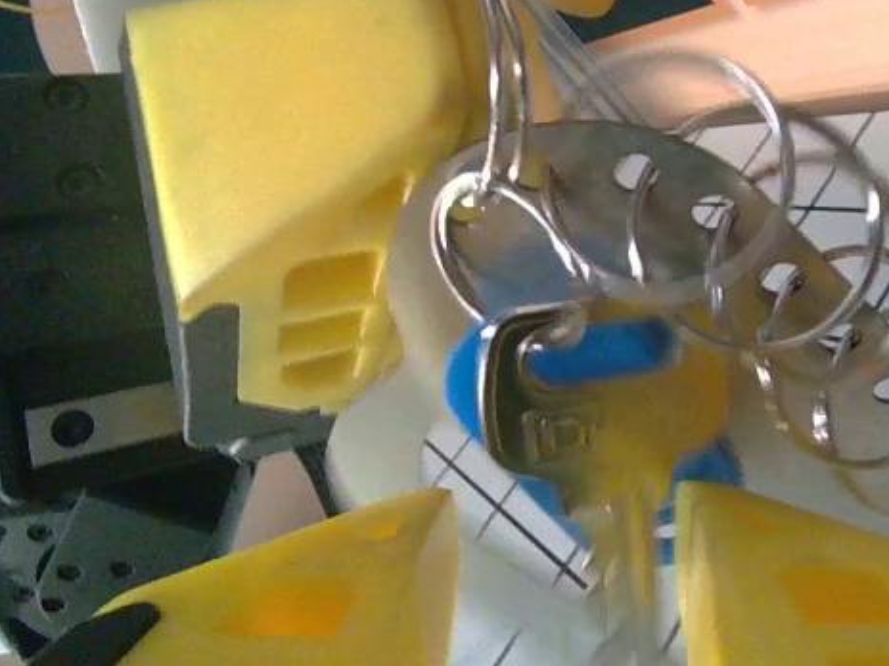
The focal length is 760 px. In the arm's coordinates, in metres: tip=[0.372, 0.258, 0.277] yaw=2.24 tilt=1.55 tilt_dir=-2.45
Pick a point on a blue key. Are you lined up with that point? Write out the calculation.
Blue key: at (604, 353)
Where the gripper would land, going straight down: (566, 524)
Offset right in the picture ≈ 0.019 m
Offset up in the picture ≈ 0.000 m
Picture right, in the arm's axes = (cos(yaw), sin(yaw)) = (cos(2.24), sin(2.24)) = (-0.620, 0.784)
Picture up, in the arm's axes = (-sin(yaw), cos(yaw)) = (-0.784, -0.620)
Move = offset right × picture right + offset up × picture up = 0.019 × (-0.620, 0.784) + 0.000 × (-0.784, -0.620) = (-0.012, 0.015) m
Goal = tip + move = (0.372, 0.258) + (-0.012, 0.015) = (0.360, 0.273) m
Length of the move = √((-0.012)² + 0.015²) = 0.019 m
Lined up (within 0.02 m)? 0.019 < 0.02, so yes
